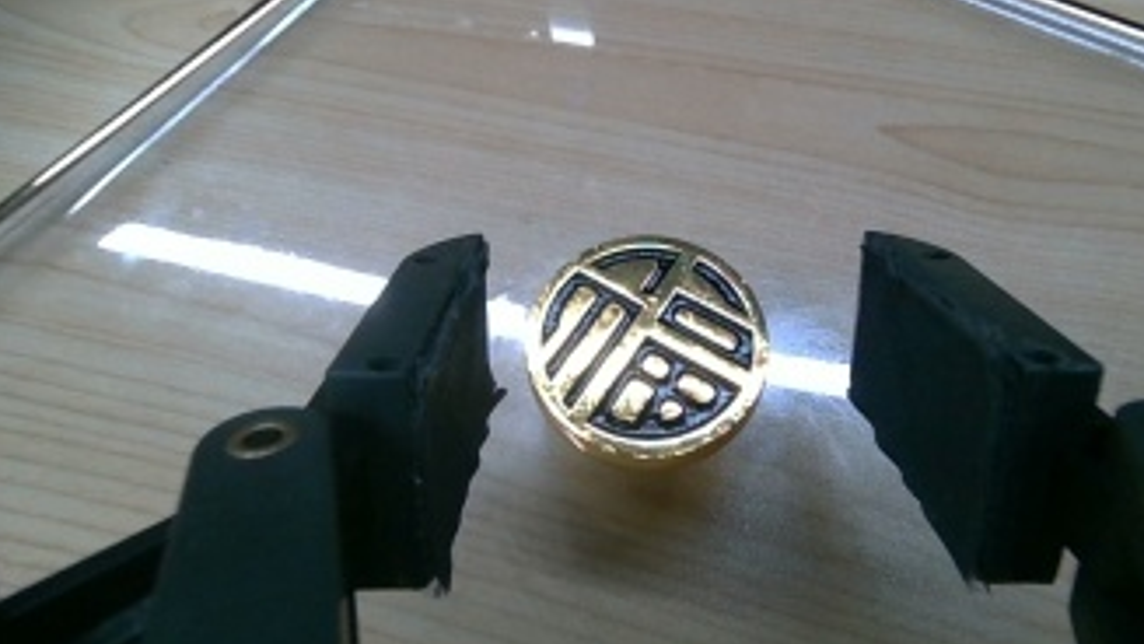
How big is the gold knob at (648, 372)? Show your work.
True size ≈ 3.5 cm
Endpoints: (648, 239), (648, 463)
Apparent size = 463 − 239 = 224 px
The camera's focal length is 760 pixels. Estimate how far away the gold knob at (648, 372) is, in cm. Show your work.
Depth = focal length × true size / apparent size = 760 × 3.5 / 224 = 11.9 cm
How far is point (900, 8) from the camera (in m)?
0.177
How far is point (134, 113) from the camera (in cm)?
16.9
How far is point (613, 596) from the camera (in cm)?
11.4
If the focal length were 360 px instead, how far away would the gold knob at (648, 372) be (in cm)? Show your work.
Depth = focal length × true size / apparent size = 360 × 3.5 / 224 = 5.6 cm
